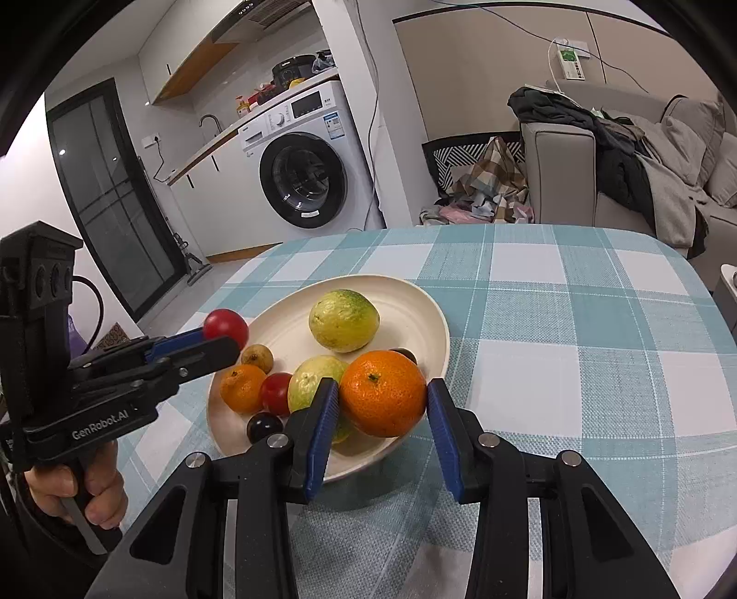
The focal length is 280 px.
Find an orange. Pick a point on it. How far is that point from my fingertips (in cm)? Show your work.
Where the fingertips would meet: pixel (384, 397), depth: about 12.9 cm
Orange: pixel (382, 387), depth: about 11.2 cm
Ahead = object depth - fingertip depth = 11.2 - 12.9 = -1.7 cm
Right of the fingertips: about -0.1 cm
Down from the fingertips: about -0.9 cm
Straight-line distance = sqrt(ahead^2 + right^2 + down^2) = sqrt((-1.7)^2 + (-0.1)^2 + (-0.9)^2) = 1.9 cm
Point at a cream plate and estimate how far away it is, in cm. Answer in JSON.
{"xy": [413, 323], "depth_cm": 22.4}
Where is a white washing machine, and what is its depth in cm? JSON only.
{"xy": [293, 177], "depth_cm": 123.9}
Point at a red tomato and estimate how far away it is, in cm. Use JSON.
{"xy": [221, 323], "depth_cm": 15.6}
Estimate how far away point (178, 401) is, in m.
0.24
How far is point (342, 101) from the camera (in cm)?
85.2
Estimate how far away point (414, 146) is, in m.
1.13
